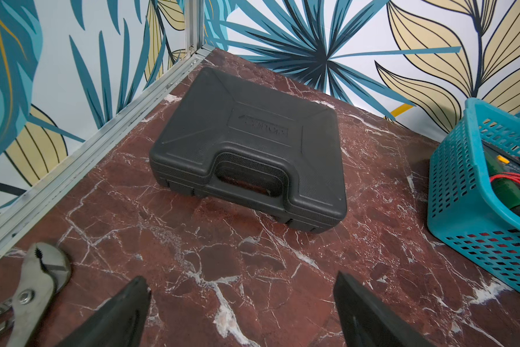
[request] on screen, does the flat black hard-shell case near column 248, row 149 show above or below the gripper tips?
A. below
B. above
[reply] B
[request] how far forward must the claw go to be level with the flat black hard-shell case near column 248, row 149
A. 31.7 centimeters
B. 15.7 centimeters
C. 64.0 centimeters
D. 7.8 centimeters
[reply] B
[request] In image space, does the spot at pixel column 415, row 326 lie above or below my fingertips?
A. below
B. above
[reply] A
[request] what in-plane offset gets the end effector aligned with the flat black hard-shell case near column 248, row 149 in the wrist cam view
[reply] Right 0.7 centimeters, then up 0.6 centimeters
